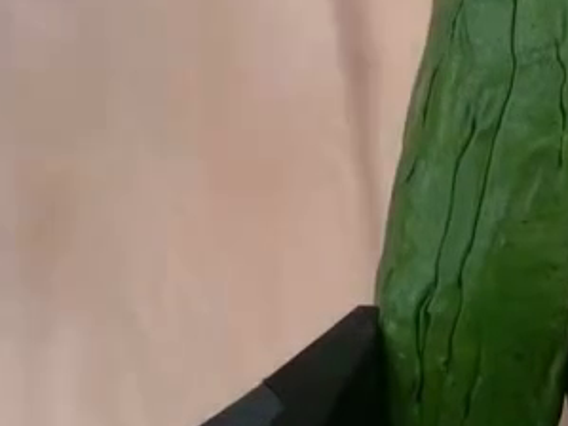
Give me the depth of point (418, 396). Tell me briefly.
Roughly 8.5 centimeters from the viewpoint.

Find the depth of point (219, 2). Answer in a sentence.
It's about 22.7 centimeters away.

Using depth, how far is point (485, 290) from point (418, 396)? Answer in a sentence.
They're about 1.8 centimeters apart.

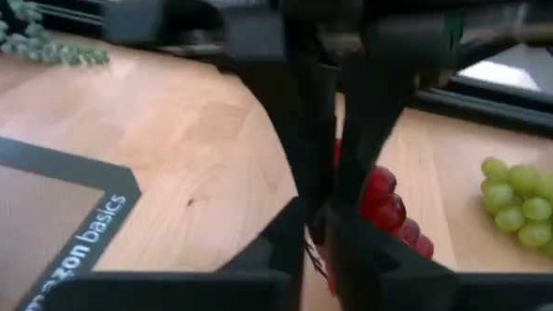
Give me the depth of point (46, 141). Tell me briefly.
Roughly 25.6 centimeters from the viewpoint.

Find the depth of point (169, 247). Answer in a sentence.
It's about 20.0 centimeters away.

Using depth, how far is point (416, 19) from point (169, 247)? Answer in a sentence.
They're about 18.8 centimeters apart.

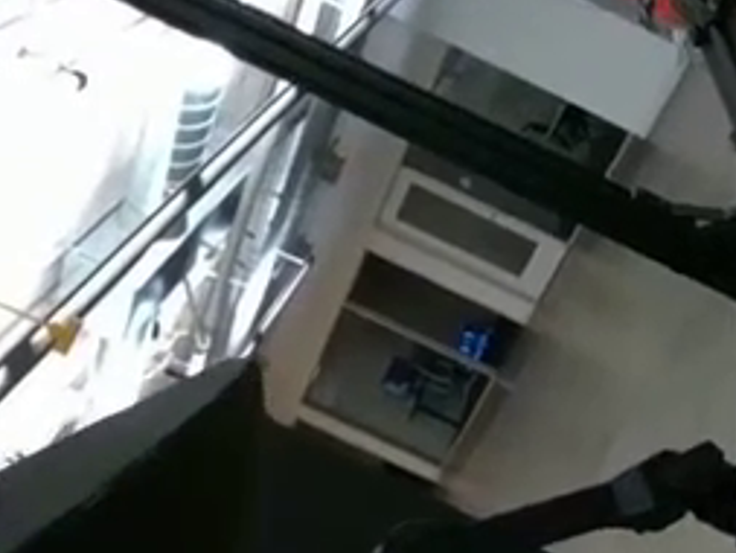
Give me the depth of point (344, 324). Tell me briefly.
Roughly 534.6 centimeters from the viewpoint.

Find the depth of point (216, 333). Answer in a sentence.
It's about 536.7 centimeters away.

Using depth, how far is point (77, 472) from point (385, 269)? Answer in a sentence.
They're about 528.1 centimeters apart.

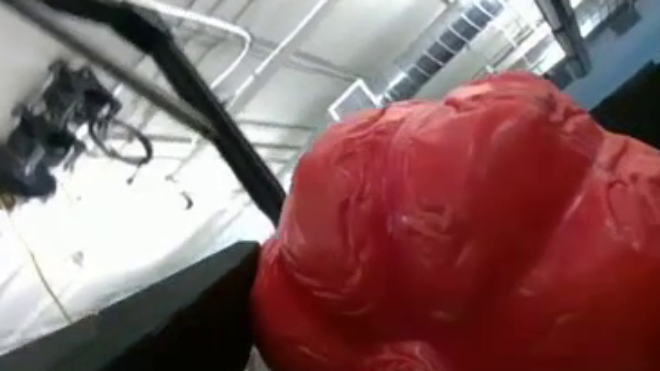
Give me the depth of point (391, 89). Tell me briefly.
Roughly 425.8 centimeters from the viewpoint.

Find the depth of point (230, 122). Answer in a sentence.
It's about 83.2 centimeters away.

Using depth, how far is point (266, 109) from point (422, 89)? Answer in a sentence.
They're about 125.6 centimeters apart.

